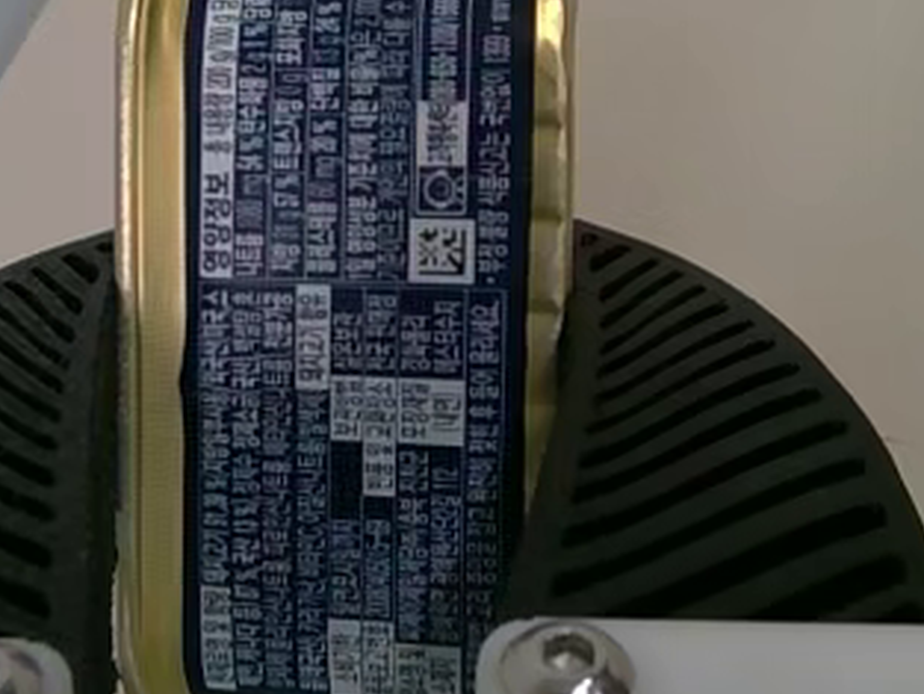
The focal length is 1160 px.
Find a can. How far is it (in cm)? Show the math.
Pixel: (346, 222)
Edges: (118, 327), (555, 332)
Apparent size = sqrt((555 - 118)**2 + (332 - 327)**2) = 437 px
Real size ~ 4.4 cm
Depth = focal length * real size / apparent size = 1160 * 4.4 / 437 = 11.7 cm
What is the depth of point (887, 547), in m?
0.085
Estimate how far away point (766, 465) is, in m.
0.095
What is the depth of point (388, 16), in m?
0.116
